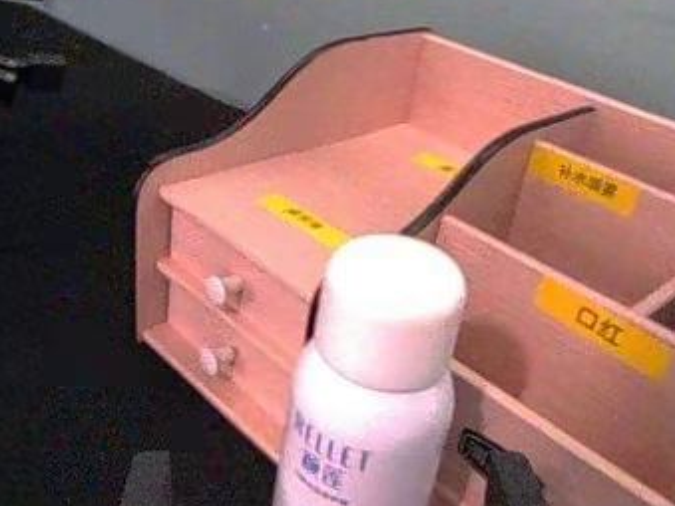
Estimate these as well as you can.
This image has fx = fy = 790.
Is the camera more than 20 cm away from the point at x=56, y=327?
yes
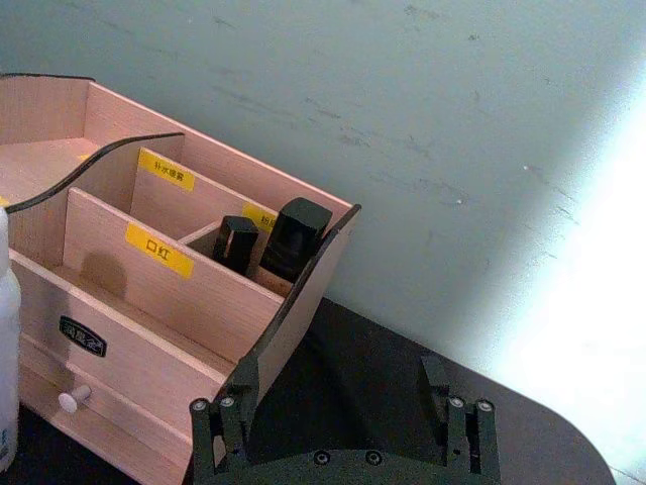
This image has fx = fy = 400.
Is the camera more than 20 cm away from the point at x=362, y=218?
yes
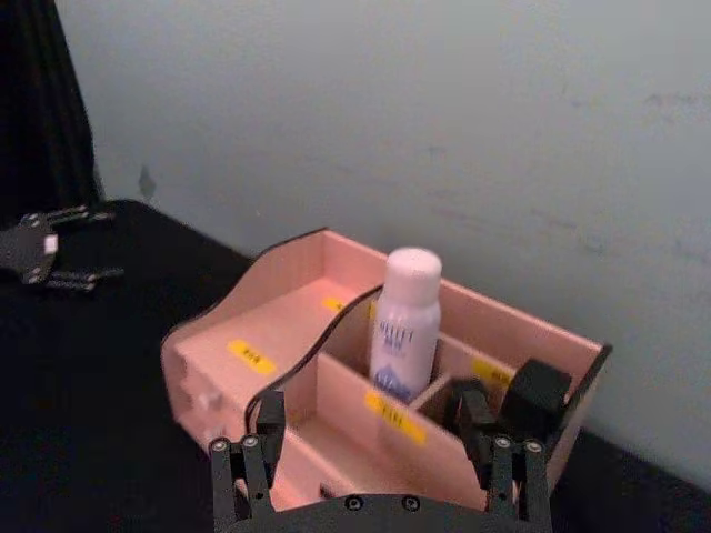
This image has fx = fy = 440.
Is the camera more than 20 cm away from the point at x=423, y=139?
yes
